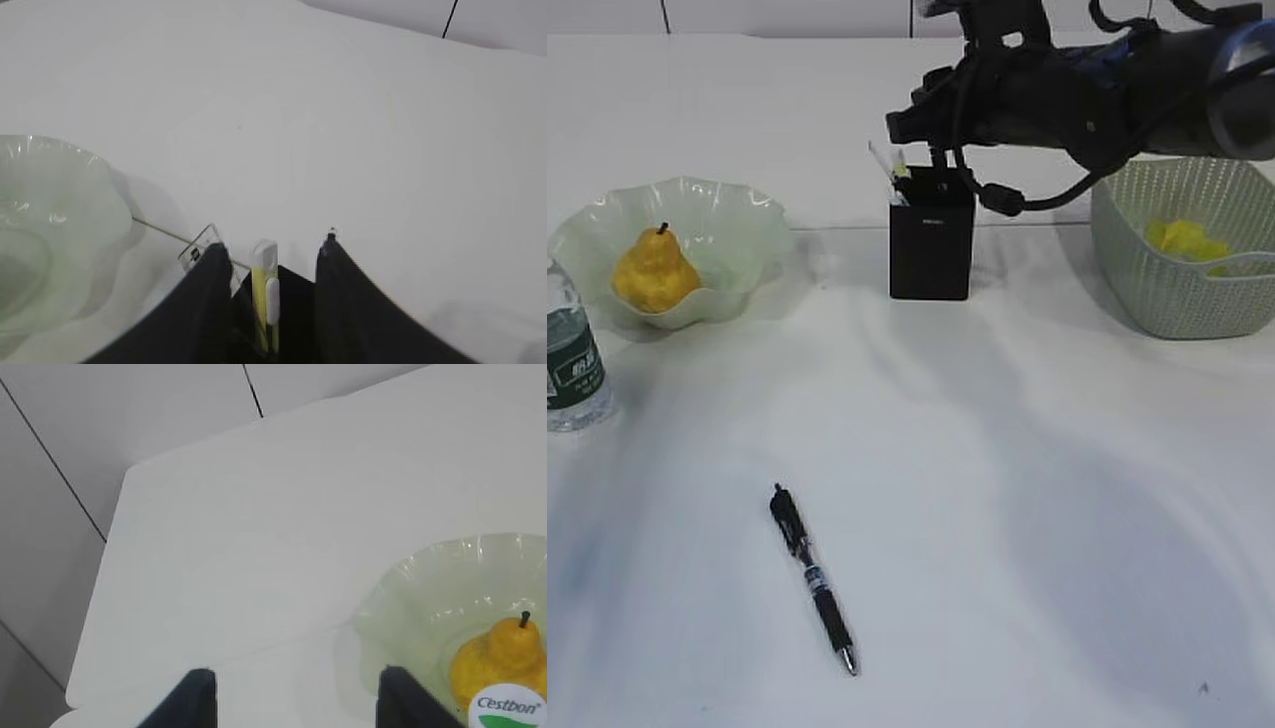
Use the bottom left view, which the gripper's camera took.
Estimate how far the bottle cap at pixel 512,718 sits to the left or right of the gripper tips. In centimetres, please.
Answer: 8.8 centimetres right
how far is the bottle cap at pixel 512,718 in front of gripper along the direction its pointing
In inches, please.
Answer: 3.0 inches
